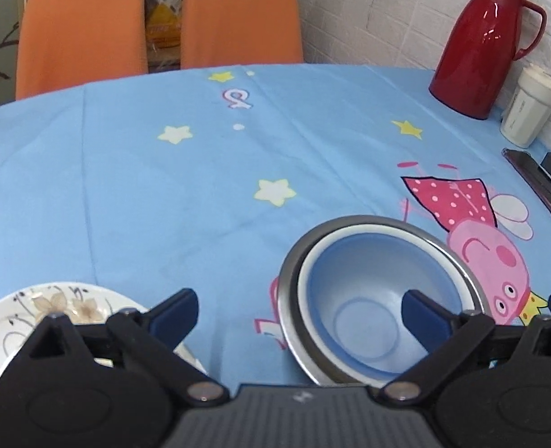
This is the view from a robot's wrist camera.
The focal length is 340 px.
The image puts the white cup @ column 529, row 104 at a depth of 0.436 meters.
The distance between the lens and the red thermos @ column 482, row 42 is 0.447 meters.
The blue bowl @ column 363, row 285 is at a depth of 0.241 meters.
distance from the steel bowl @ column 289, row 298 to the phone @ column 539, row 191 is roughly 0.442 meters
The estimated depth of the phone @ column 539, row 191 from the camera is 0.386 meters.
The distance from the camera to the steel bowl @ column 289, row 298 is 0.184 meters.
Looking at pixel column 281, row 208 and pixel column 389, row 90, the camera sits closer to pixel column 281, row 208.
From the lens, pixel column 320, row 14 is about 1.013 meters away.
